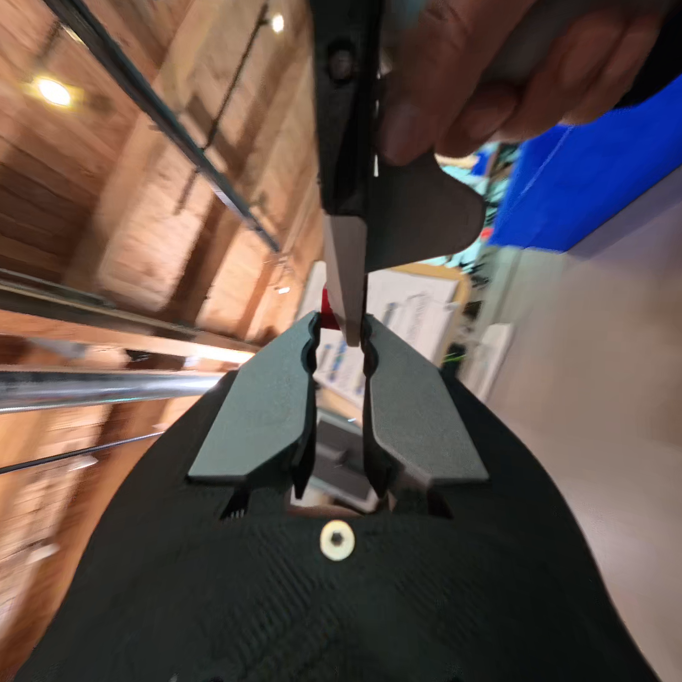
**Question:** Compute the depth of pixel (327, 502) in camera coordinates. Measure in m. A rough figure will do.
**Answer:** 2.1 m

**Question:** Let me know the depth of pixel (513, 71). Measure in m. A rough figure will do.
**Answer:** 0.1 m

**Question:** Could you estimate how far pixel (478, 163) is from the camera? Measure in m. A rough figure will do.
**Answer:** 2.8 m

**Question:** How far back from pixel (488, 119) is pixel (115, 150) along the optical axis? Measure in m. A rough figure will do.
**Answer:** 2.1 m

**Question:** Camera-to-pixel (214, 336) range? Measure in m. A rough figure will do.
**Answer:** 3.8 m

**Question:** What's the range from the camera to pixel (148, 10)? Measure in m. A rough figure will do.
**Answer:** 2.1 m

